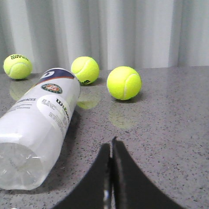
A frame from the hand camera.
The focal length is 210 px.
| the tennis can at (36, 126) range from camera | 21 centimetres. |
| the tennis can at (36, 126) horizontal side vs hand | Left. |
